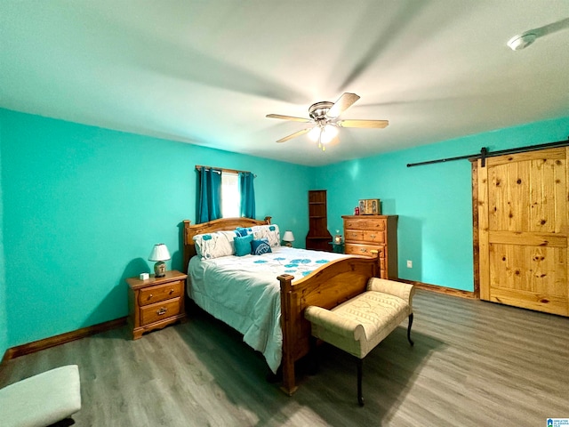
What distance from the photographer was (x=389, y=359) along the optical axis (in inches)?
79.8

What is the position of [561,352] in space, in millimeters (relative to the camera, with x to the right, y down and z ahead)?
(2558, 1285, 2041)

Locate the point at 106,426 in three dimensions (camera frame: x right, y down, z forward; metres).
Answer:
(-1.16, 1.39, 1.44)

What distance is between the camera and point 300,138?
3.21 metres

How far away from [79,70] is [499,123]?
443 cm

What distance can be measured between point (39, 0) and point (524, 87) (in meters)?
3.46

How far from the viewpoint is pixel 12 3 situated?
109 centimetres

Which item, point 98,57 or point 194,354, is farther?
point 194,354

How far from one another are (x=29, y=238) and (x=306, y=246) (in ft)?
14.2

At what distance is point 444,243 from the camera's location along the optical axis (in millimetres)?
3555

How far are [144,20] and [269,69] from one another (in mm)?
784

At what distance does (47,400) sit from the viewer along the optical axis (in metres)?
1.08

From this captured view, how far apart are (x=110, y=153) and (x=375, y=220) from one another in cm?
402

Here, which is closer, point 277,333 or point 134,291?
point 277,333

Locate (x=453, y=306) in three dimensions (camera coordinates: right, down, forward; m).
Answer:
(2.37, 1.30, 3.09)

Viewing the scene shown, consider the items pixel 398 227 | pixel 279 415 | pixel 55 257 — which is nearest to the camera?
pixel 279 415

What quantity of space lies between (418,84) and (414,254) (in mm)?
2950

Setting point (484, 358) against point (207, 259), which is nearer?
point (484, 358)

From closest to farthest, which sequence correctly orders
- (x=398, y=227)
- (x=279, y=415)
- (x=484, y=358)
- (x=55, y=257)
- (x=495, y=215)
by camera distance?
(x=279, y=415)
(x=484, y=358)
(x=55, y=257)
(x=495, y=215)
(x=398, y=227)

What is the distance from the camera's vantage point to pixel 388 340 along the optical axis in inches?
92.9

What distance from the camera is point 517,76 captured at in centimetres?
178

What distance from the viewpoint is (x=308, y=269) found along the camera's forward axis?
7.81 ft

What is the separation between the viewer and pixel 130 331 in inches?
101
